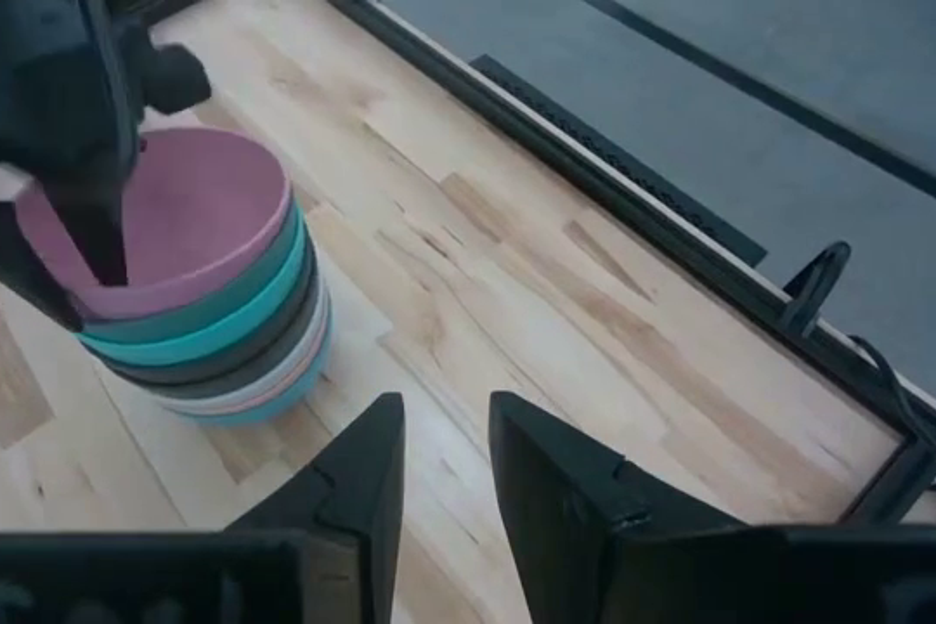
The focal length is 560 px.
- the pink bowl at (184, 208) from gripper fingertips: 30.0 cm.
